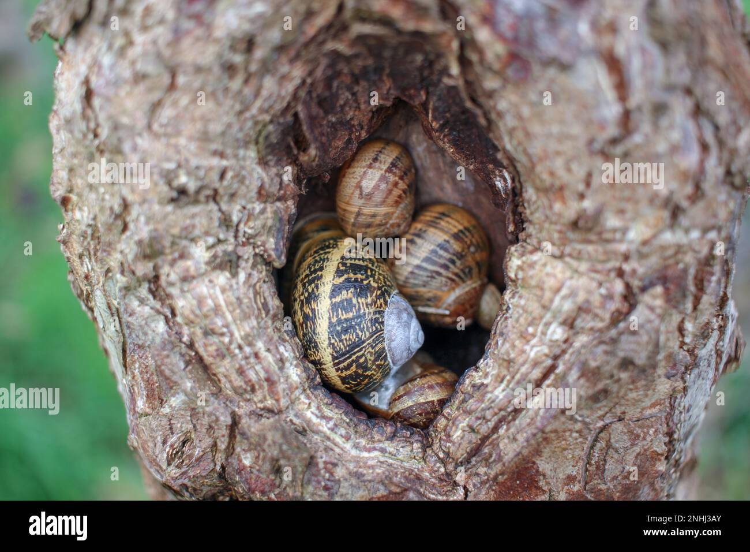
By my estimate, the small snail shell at x=352, y=317 is 14.4 cm from the camera.
A grasp on the dark brown snail shell at x=444, y=265 requires a jaw opening of about 2.6 cm.
Looking through the camera, the dark brown snail shell at x=444, y=265 is about 15.5 cm away.
The direct distance between the dark brown snail shell at x=444, y=265 and the small snail shell at x=352, y=317 works out to 2.5 cm.
